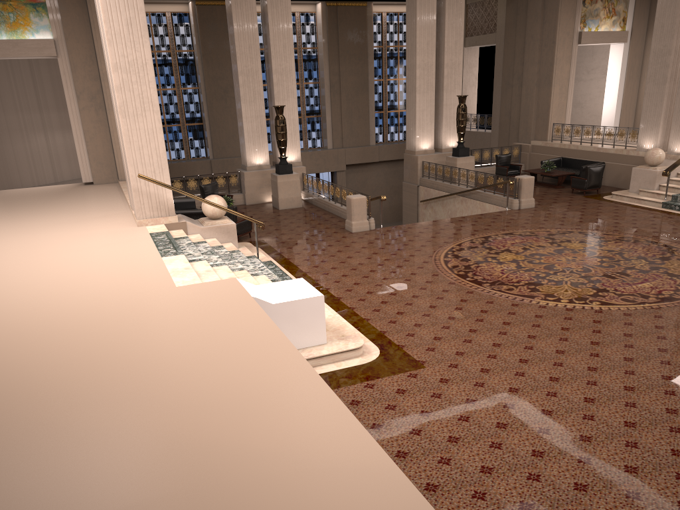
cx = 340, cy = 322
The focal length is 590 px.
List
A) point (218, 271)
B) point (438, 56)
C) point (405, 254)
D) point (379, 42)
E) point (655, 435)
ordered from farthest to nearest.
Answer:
point (379, 42) → point (438, 56) → point (405, 254) → point (218, 271) → point (655, 435)

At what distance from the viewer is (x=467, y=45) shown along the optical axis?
2395cm

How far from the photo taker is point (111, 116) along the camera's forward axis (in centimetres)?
1517

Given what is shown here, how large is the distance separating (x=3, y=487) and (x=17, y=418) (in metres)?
0.93

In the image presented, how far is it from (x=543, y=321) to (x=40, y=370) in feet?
21.0

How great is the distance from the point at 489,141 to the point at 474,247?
13.3 metres

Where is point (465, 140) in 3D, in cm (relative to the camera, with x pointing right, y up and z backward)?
(541, 786, -2529)

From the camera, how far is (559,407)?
6.17m

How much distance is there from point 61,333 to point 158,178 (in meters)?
5.39

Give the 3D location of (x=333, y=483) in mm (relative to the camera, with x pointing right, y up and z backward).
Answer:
(-43, -998, -3612)

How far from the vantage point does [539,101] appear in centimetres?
2067

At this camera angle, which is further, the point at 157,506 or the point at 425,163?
the point at 425,163

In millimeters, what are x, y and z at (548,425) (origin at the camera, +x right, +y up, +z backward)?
(2093, -1034, -5864)

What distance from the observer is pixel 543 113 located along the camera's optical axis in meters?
20.6

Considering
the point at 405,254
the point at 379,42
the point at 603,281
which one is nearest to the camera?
the point at 603,281

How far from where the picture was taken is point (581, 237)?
12591 mm

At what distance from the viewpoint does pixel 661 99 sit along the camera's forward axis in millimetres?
16115

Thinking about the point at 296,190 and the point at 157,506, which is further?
the point at 296,190

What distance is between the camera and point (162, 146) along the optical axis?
34.6 feet

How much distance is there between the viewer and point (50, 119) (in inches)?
851

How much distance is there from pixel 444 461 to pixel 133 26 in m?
8.79

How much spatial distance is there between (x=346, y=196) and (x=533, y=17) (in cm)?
1161

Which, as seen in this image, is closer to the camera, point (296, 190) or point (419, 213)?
point (296, 190)
